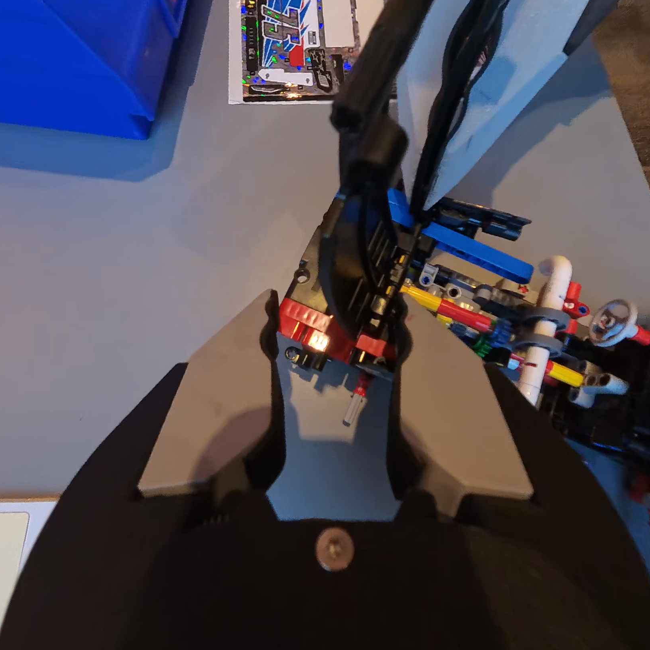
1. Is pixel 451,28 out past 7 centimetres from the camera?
Yes.
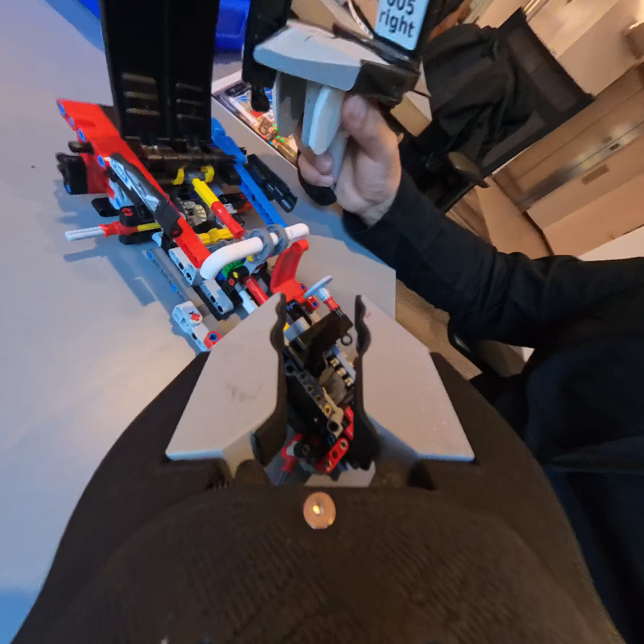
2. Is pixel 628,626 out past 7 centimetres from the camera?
Yes.
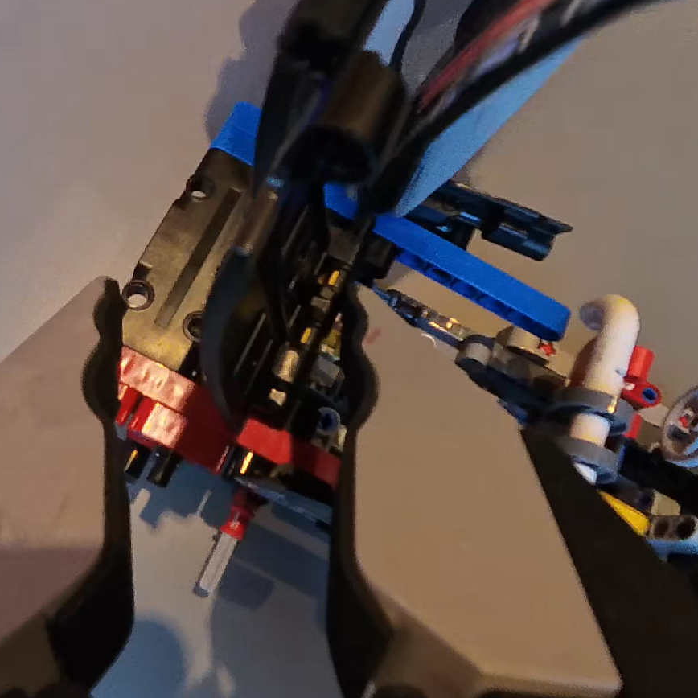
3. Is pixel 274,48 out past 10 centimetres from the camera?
Yes.
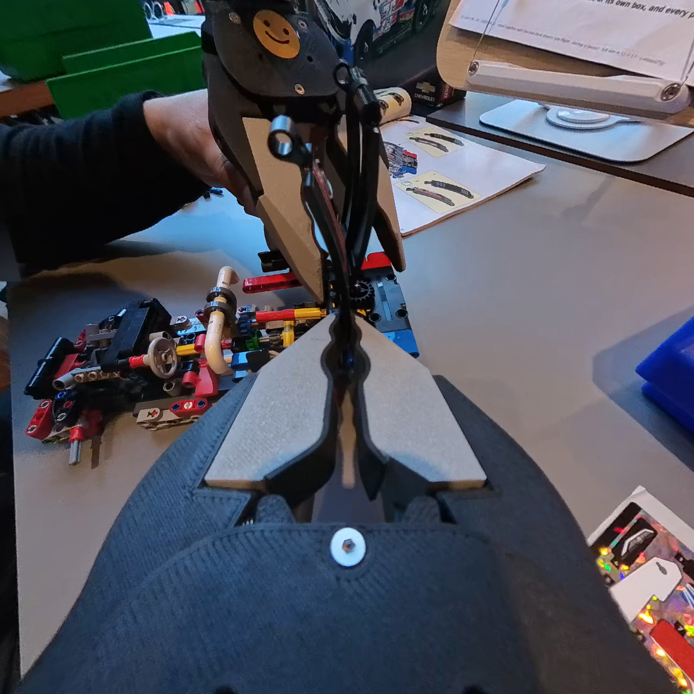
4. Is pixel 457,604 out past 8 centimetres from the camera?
No.
